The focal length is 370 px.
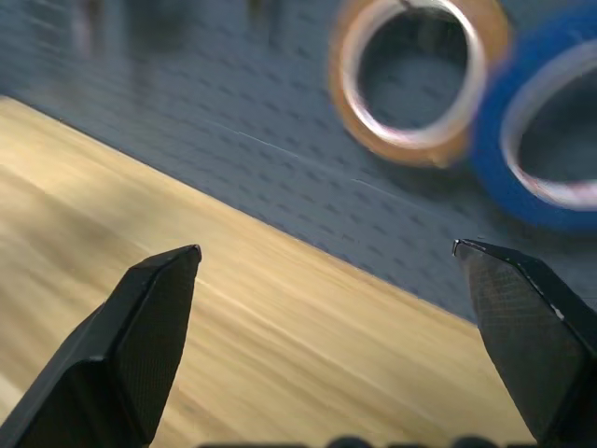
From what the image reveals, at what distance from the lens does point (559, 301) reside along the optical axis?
0.220ft

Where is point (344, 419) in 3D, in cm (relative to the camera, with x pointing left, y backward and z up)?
(-3.3, -24.0, -12.9)

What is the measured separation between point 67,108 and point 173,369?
532 millimetres

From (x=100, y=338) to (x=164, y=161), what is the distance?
0.411 metres

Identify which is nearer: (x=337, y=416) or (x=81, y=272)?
(x=337, y=416)

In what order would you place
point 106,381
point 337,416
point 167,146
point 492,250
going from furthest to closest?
point 167,146 > point 337,416 > point 492,250 > point 106,381

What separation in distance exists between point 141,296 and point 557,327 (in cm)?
7.7

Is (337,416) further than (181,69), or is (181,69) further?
(181,69)

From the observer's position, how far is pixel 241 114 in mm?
338

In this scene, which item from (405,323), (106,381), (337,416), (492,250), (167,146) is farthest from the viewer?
(167,146)

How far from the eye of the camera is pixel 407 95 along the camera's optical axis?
240 mm

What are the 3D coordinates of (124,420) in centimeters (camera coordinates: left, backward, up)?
(3.0, -6.5, -3.5)

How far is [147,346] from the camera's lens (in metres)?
0.070

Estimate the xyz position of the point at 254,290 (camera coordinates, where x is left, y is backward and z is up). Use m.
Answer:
(0.034, -0.316, -0.057)

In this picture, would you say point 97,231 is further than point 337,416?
Yes

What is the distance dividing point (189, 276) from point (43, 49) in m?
0.499

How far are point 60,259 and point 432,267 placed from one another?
0.332 meters

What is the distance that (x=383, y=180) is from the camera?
0.991 ft

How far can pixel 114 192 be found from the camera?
394mm

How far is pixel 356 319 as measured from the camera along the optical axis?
302 millimetres

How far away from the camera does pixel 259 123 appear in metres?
0.334

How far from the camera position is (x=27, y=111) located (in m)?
0.530

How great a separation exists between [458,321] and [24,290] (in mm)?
362
